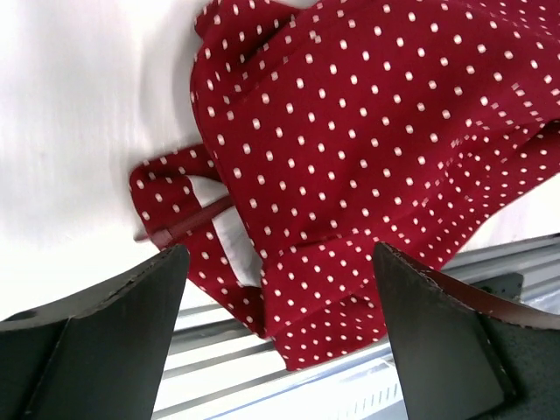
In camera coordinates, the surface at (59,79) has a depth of one hundred seventy millimetres.
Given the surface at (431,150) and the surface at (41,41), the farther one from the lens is the surface at (431,150).
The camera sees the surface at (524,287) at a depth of four hundred seventy-five millimetres.
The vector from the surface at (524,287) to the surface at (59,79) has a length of five hundred sixty-seven millimetres.
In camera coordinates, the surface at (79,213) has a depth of one hundred eighty-six millimetres.
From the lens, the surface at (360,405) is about three hundred forty-four millimetres away.
